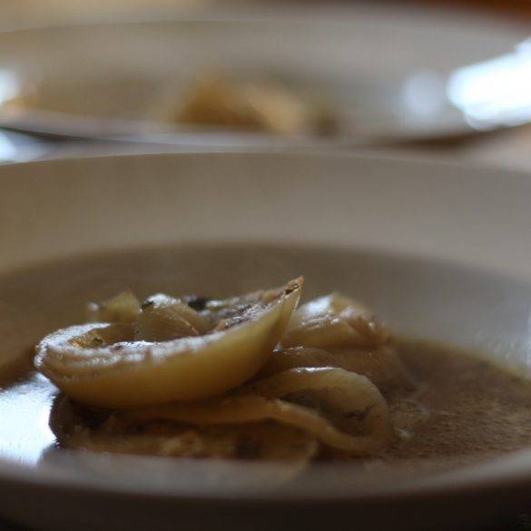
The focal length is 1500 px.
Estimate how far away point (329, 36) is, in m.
0.773
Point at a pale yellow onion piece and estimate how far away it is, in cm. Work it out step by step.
Pixel: (162, 360)
Endpoints: (43, 373), (279, 339)
Span in the image = √((279 − 43)² + (373 − 339)²) = 238 px
Physical span ≈ 5.7 cm
Distance from the camera = focal length × physical span ÷ span in the image = 1500 × 5.7 ÷ 238 = 35.9 cm
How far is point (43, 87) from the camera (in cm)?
67.6
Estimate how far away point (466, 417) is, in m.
0.395
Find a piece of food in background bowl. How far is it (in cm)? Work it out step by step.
Pixel: (253, 107)
Endpoints: (182, 98), (335, 118)
Span in the image = √((335 − 182)² + (118 − 98)²) = 154 px
Physical span ≈ 6.9 cm
Distance from the camera = focal length × physical span ÷ span in the image = 1500 × 6.9 ÷ 154 = 67.2 cm
